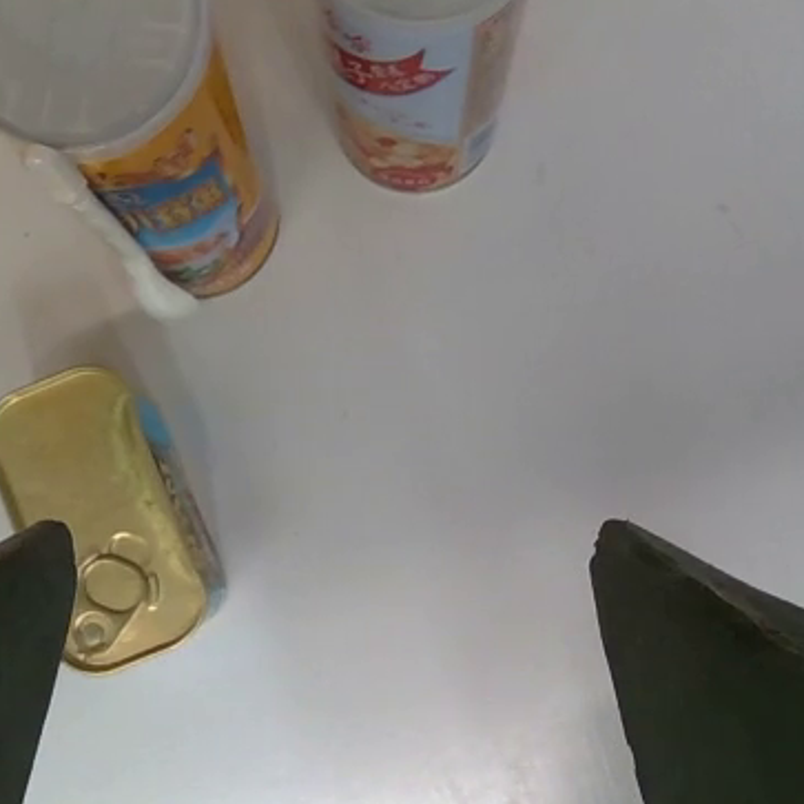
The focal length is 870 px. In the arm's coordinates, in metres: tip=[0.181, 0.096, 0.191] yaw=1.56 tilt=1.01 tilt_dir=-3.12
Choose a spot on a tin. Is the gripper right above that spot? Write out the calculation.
Tin: at (80, 452)
Going straight down, the gripper lands at: (357, 538)
Error right in the picture ≈ -0.093 m
Error up in the picture ≈ 0.029 m
Picture right, in the arm's axes = (cos(yaw), sin(yaw)) = (cos(1.56), sin(1.56)) = (0.011, 1.000)
Picture up, in the arm's axes = (-sin(yaw), cos(yaw)) = (-1.000, 0.011)
Move = error right × picture right + error up × picture up = -0.093 × (0.011, 1.000) + 0.029 × (-1.000, 0.011) = (-0.030, -0.093) m
Target = tip + move = (0.181, 0.096) + (-0.030, -0.093) = (0.151, 0.003) m
Length of the move = √((-0.030)² + (-0.093)²) = 0.098 m
Lined up (within 0.02 m)? 0.098 ≥ 0.02, so no
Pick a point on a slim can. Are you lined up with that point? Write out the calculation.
Slim can: at (91, 63)
Going straight down, the gripper lands at: (357, 538)
Error right in the picture ≈ -0.060 m
Error up in the picture ≈ 0.113 m
Picture right, in the arm's axes = (cos(yaw), sin(yaw)) = (cos(1.56), sin(1.56)) = (0.011, 1.000)
Picture up, in the arm's axes = (-sin(yaw), cos(yaw)) = (-1.000, 0.011)
Move = error right × picture right + error up × picture up = -0.060 × (0.011, 1.000) + 0.113 × (-1.000, 0.011) = (-0.114, -0.059) m
Target = tip + move = (0.181, 0.096) + (-0.114, -0.059) = (0.067, 0.037) m
Length of the move = √((-0.114)² + (-0.059)²) = 0.128 m
Lined up (within 0.02 m)? 0.128 ≥ 0.02, so no
